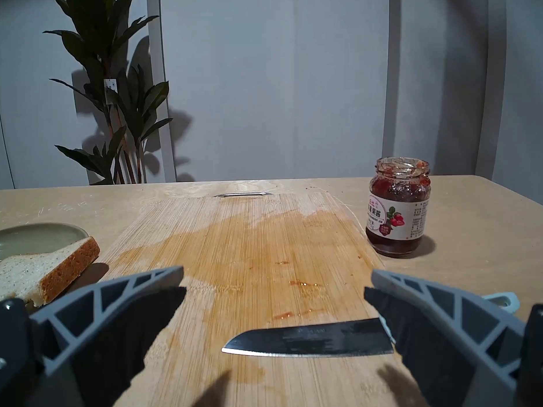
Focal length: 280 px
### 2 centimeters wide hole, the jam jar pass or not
No.

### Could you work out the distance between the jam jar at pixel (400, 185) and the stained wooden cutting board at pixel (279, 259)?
About 12.8 centimeters.

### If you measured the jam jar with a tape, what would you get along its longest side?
About 9.8 centimeters.

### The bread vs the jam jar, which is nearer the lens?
The bread.

